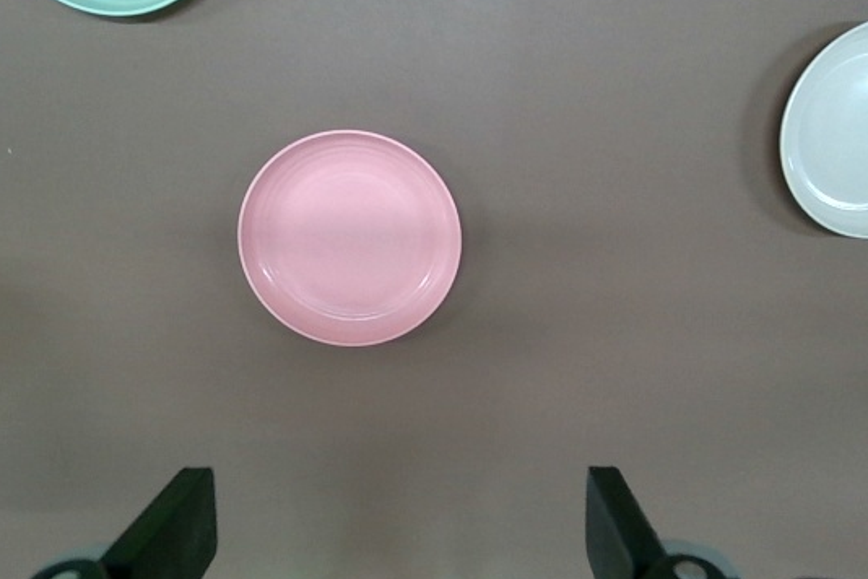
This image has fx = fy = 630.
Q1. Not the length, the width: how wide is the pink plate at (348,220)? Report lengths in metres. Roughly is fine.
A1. 0.20 metres

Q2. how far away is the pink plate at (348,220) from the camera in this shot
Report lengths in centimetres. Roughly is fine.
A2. 58 centimetres

